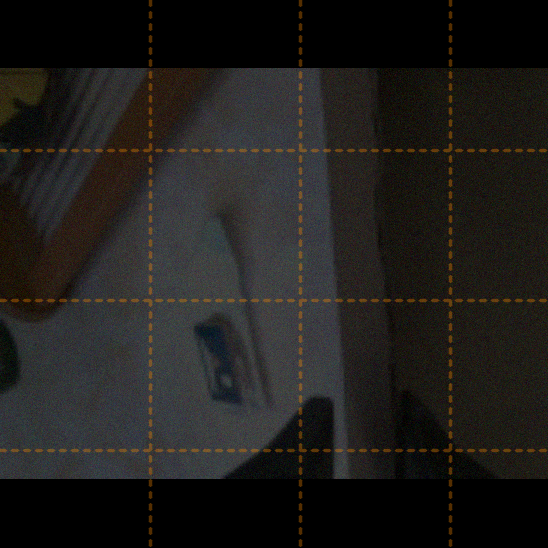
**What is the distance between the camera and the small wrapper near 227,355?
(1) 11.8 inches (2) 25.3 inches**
(1)

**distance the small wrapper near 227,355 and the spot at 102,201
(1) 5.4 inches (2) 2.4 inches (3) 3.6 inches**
(3)

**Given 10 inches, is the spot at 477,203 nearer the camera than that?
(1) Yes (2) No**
(1)

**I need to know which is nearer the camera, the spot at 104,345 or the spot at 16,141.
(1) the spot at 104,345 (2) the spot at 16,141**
(2)

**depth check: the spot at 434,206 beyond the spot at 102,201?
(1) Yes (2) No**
(2)

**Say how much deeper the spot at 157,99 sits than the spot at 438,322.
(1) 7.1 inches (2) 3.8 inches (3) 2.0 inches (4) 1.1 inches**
(2)

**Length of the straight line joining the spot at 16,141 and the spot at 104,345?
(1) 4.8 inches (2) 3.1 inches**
(1)

